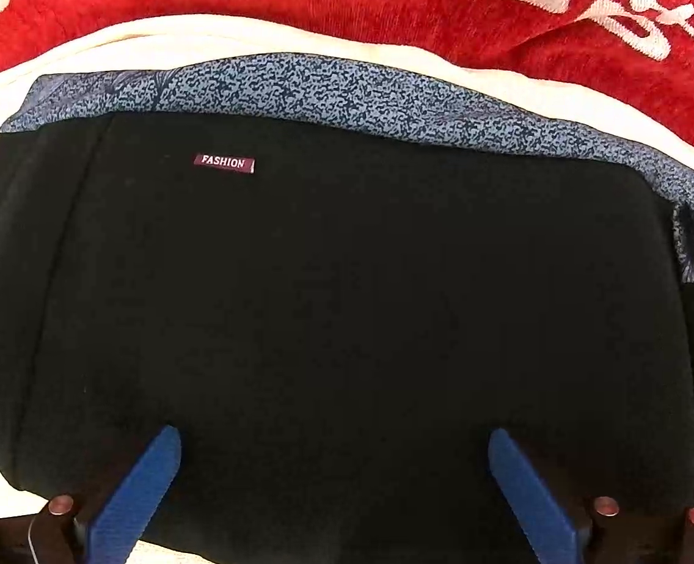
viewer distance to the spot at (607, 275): 11.8cm.
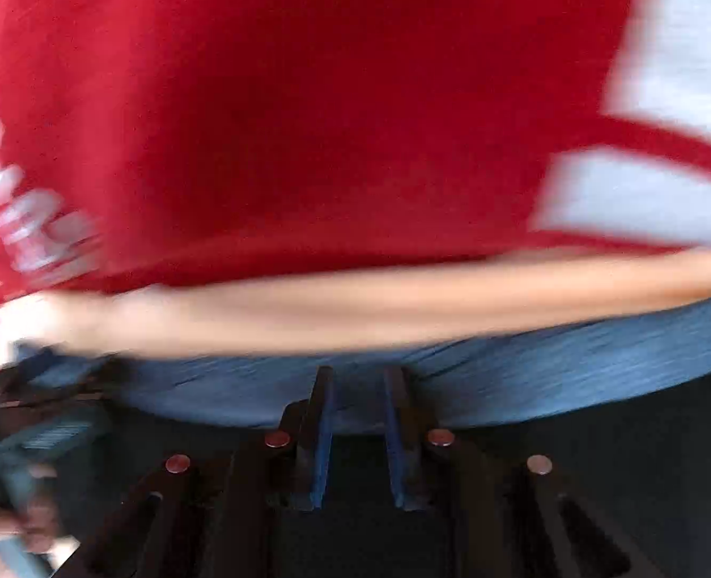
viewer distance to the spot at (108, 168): 8.4cm.
